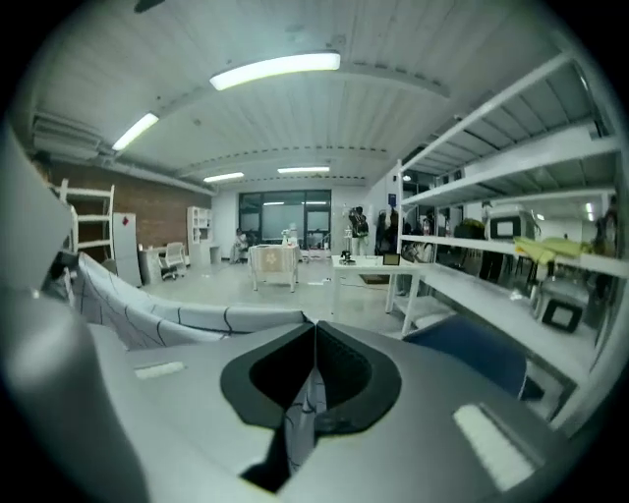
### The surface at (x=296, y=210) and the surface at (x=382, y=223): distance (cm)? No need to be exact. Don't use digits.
Two hundred eighty-six centimetres.

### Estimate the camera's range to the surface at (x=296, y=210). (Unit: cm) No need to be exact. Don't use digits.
Four hundred eighty-three centimetres.

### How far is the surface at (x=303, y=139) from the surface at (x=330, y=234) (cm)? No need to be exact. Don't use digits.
Two hundred ninety-one centimetres.

